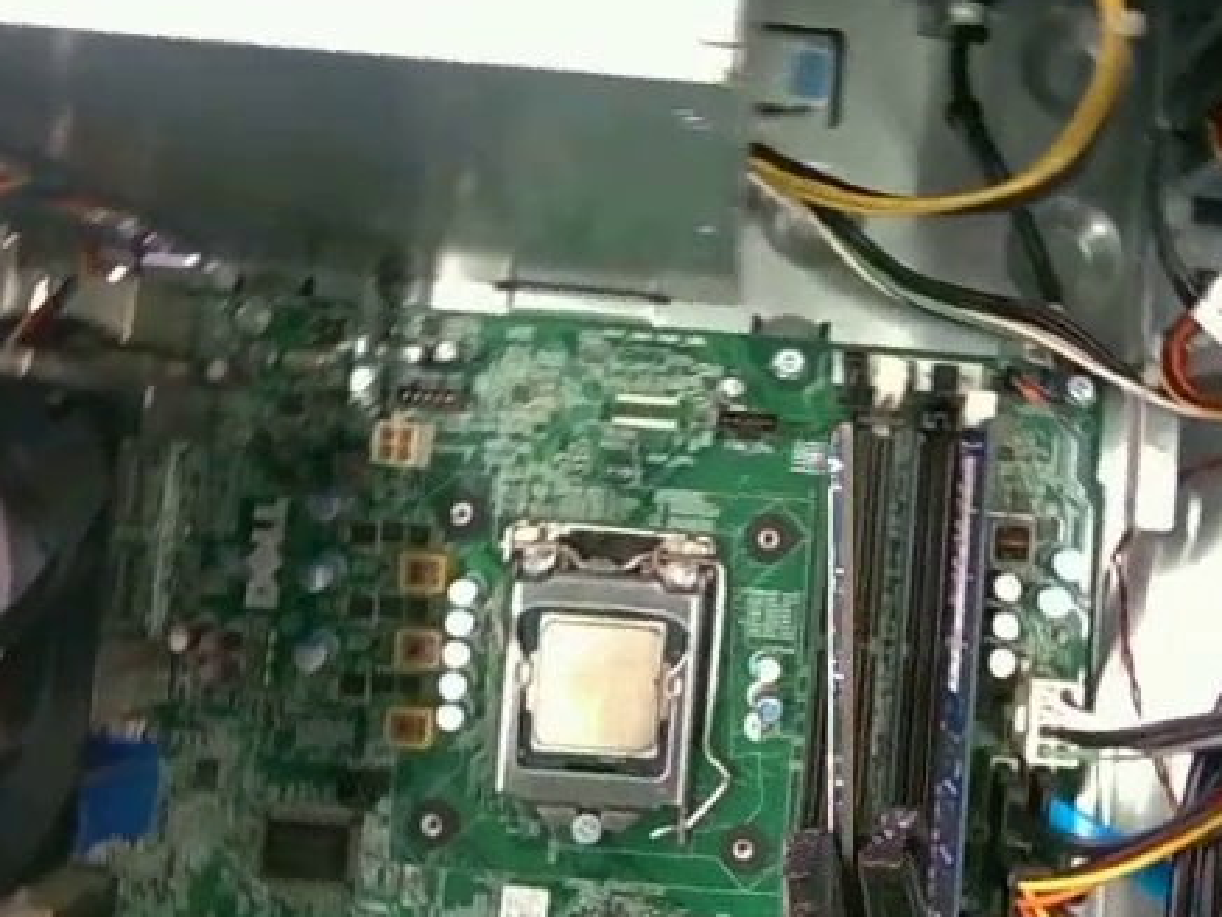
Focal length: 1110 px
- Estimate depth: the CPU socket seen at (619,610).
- Estimated at 26.4 centimetres.
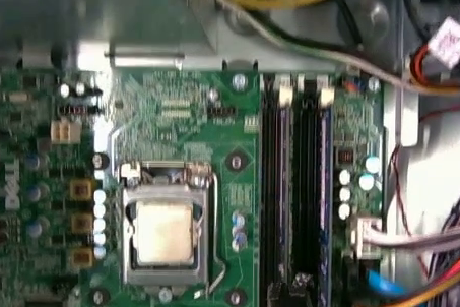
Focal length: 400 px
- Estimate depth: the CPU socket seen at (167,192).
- Estimated at 21.3 centimetres.
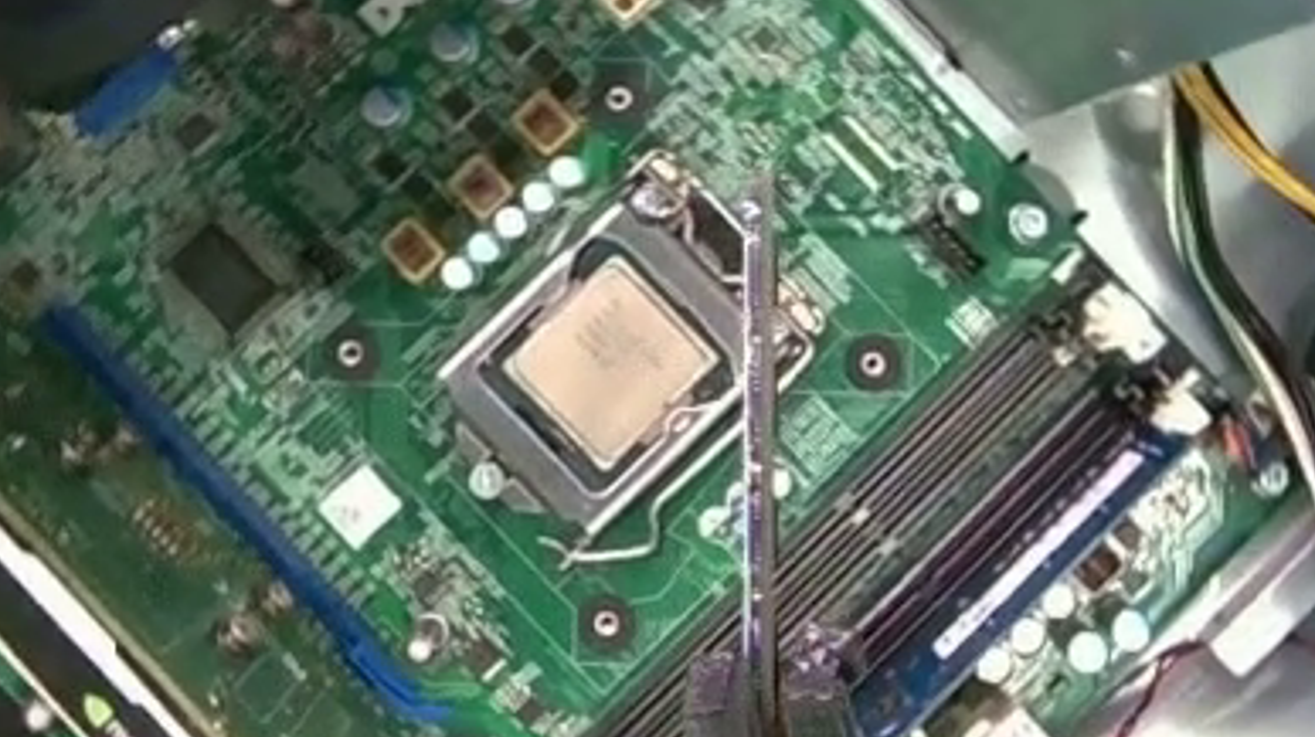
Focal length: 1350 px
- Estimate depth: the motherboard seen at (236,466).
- Estimated at 27.1 centimetres.
